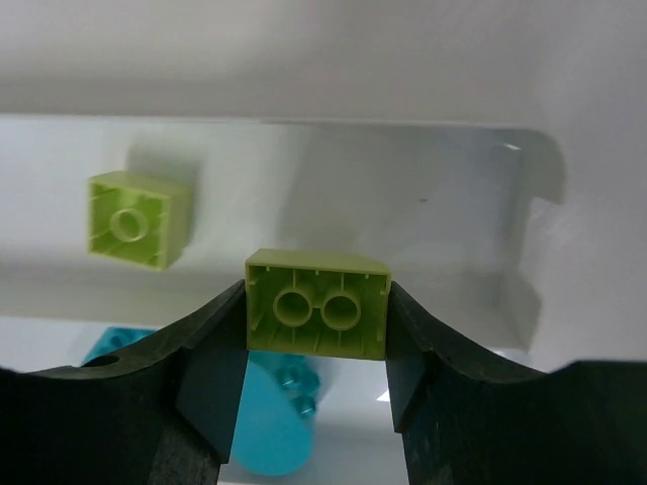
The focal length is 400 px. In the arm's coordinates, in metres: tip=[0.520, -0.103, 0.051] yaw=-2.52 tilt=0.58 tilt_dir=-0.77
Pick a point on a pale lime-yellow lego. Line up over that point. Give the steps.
Pale lime-yellow lego: pixel (318, 325)
Spot straight below the gripper: (316, 290)
Offset right in the image ≈ 0.003 m
Offset up in the image ≈ -0.007 m
Image right, in the arm's axes = (cos(yaw), sin(yaw)) = (cos(-2.52), sin(-2.52)) = (-0.813, -0.582)
Image up, in the arm's axes = (-sin(yaw), cos(yaw)) = (0.582, -0.813)
Move = offset right × image right + offset up × image up = 0.003 × (-0.813, -0.582) + (-0.007) × (0.582, -0.813) = (-0.007, 0.004) m
Goal = tip + move = (0.520, -0.103) + (-0.007, 0.004) = (0.513, -0.099) m
Length of the move = √((-0.007)² + 0.004²) = 0.008 m
Already lined up (within 0.02 m)? 0.008 < 0.02, so yes
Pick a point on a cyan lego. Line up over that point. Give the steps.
Cyan lego: pixel (274, 425)
Spot straight below the gripper: (316, 290)
Offset right in the image ≈ -0.019 m
Offset up in the image ≈ -0.060 m
Image right, in the arm's axes = (cos(yaw), sin(yaw)) = (cos(-2.52), sin(-2.52)) = (-0.813, -0.582)
Image up, in the arm's axes = (-sin(yaw), cos(yaw)) = (0.582, -0.813)
Move = offset right × image right + offset up × image up = -0.019 × (-0.813, -0.582) + (-0.060) × (0.582, -0.813) = (-0.019, 0.060) m
Goal = tip + move = (0.520, -0.103) + (-0.019, 0.060) = (0.501, -0.043) m
Length of the move = √((-0.019)² + 0.060²) = 0.063 m
Already lined up (within 0.02 m)? 0.063 ≥ 0.02, so no
